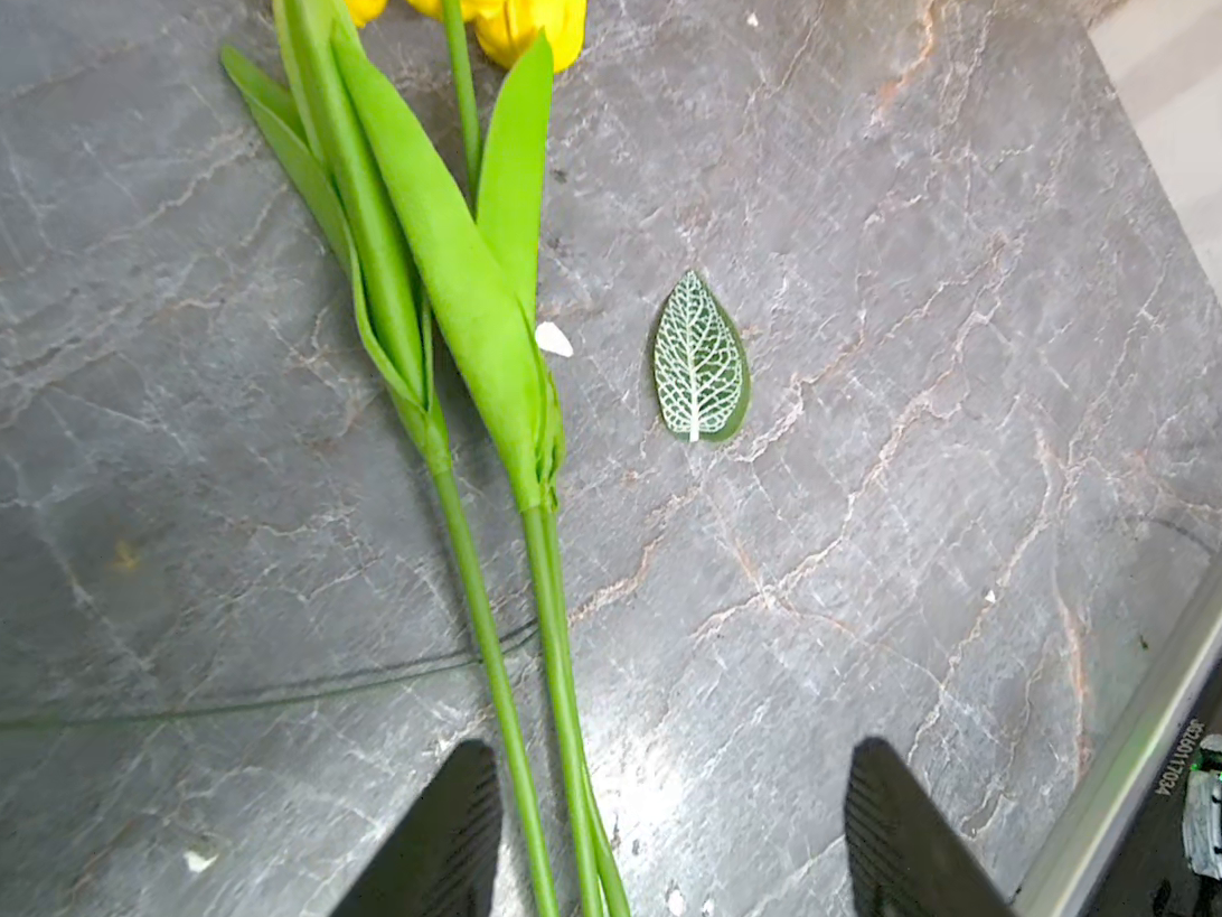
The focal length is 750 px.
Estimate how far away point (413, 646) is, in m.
0.18
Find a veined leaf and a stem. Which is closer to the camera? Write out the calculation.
Veined leaf: pixel (701, 368), depth ≈ 24.4 cm
Stem: pixel (456, 22), depth ≈ 19.4 cm
Comparison: 19.4 < 24.4
Closer to the camera: stem
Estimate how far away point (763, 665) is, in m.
0.23
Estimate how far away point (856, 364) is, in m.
0.28
